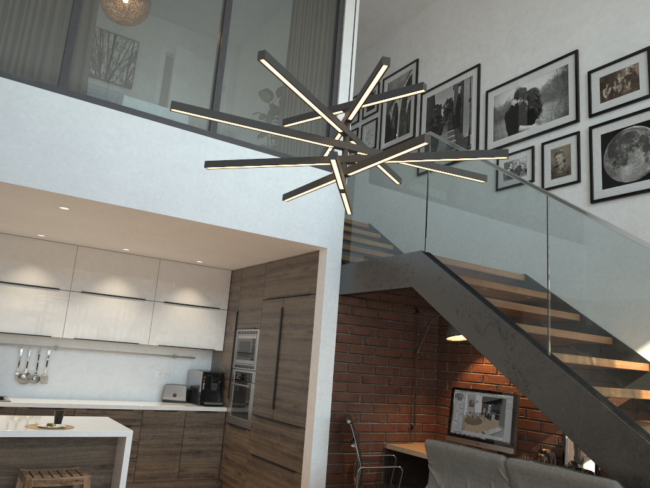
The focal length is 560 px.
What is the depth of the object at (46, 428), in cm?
377.7
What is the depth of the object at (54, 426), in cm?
374.5
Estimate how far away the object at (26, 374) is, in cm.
569.7
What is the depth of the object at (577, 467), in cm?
392.5
